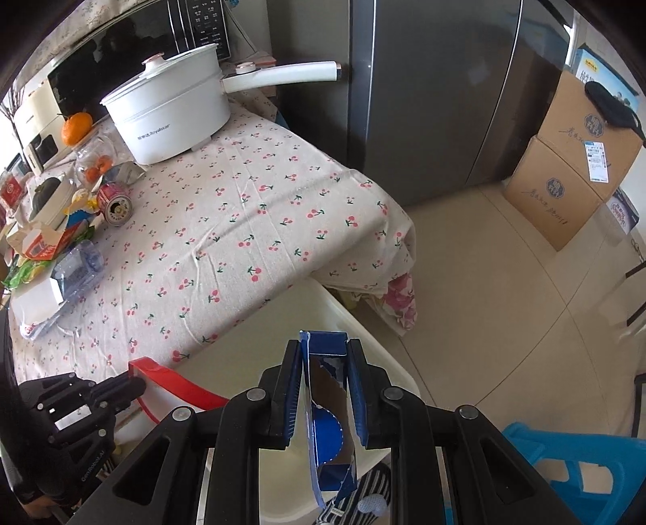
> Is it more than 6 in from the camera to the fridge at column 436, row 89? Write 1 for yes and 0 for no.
1
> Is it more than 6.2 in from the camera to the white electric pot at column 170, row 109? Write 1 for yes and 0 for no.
1
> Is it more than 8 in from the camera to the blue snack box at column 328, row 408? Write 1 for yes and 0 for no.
0
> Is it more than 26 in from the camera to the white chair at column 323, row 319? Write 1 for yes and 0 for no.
0
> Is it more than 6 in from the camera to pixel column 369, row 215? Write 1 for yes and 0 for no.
1
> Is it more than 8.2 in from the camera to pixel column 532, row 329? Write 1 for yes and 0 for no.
1
